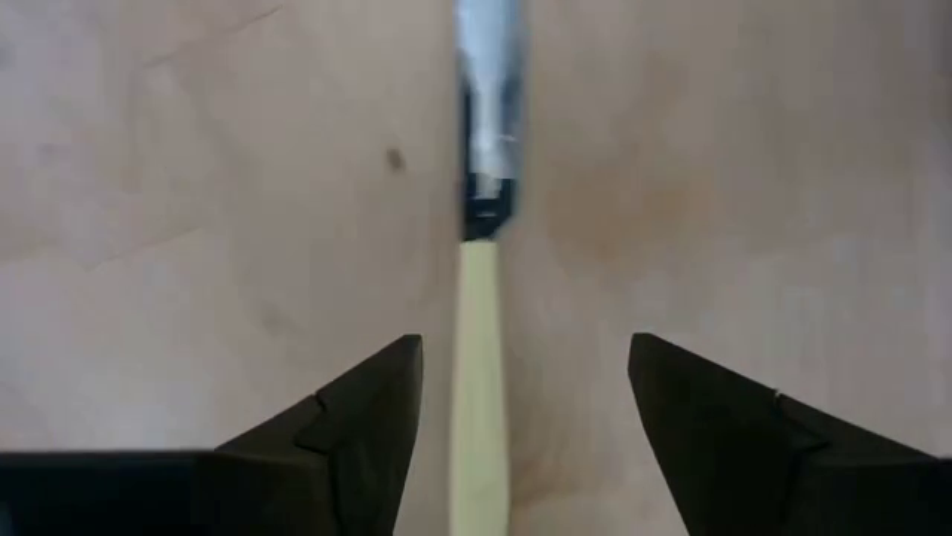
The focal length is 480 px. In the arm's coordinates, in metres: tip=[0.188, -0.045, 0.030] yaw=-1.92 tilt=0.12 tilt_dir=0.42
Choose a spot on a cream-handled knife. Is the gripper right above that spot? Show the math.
Cream-handled knife: at (479, 358)
Where the gripper would land: (523, 299)
Offset right in the picture ≈ -0.013 m
Offset up in the picture ≈ -0.020 m
Picture right, in the arm's axes = (cos(yaw), sin(yaw)) = (cos(-1.92), sin(-1.92)) = (-0.342, -0.940)
Picture up, in the arm's axes = (-sin(yaw), cos(yaw)) = (0.940, -0.342)
Move = offset right · picture right + offset up · picture up = -0.013 · (-0.342, -0.940) + (-0.020) · (0.940, -0.342) = (-0.014, 0.019) m
Goal = tip + move = (0.188, -0.045) + (-0.014, 0.019) = (0.174, -0.026) m
Distance to move = √((-0.014)² + 0.019²) = 0.024 m
Lined up (within 0.02 m)? 0.024 ≥ 0.02, so no
